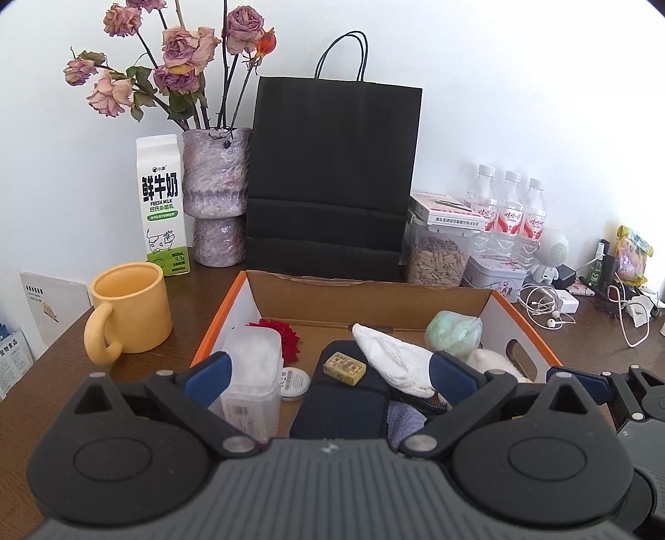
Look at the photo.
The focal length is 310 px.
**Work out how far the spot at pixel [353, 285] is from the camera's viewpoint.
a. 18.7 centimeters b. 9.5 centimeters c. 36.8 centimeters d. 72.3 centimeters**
c.

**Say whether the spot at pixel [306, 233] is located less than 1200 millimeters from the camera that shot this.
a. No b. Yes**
b.

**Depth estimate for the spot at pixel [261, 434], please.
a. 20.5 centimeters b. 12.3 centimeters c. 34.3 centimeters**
a.

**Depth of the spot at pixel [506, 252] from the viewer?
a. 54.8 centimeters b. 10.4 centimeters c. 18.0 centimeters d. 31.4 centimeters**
a.

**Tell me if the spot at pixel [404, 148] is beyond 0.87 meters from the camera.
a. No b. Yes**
a.

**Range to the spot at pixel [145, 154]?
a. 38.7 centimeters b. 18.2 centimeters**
a.

